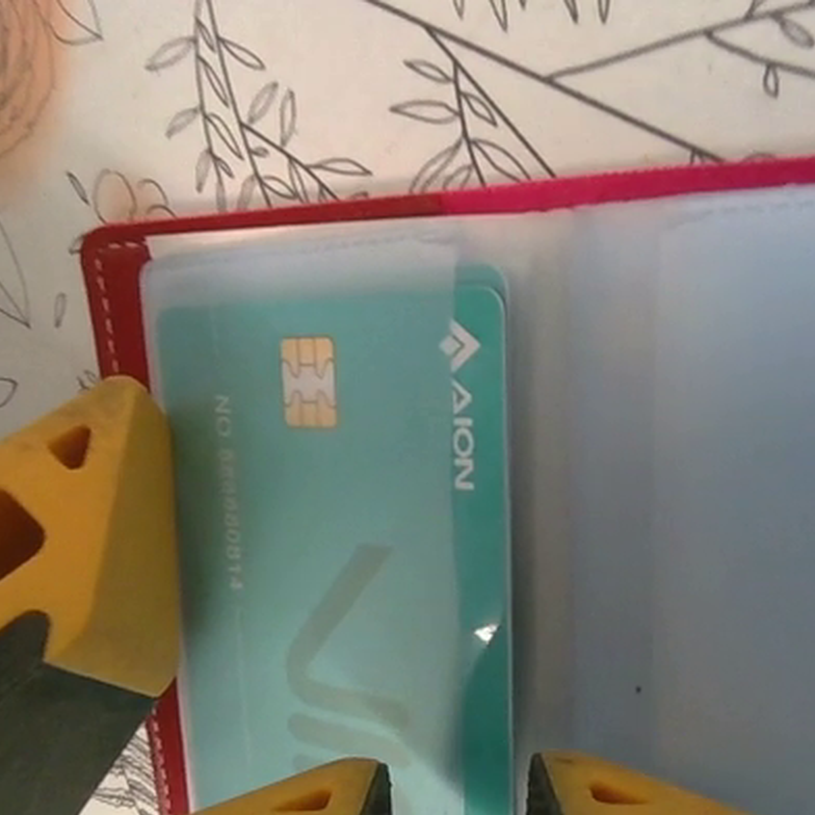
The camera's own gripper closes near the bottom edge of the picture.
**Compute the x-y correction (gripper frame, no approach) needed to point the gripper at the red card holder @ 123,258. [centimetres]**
4.9 to the left, then 5.0 up

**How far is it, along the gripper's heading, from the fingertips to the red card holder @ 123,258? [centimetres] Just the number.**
5.4

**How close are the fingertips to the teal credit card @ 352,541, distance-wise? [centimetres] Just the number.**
3.3

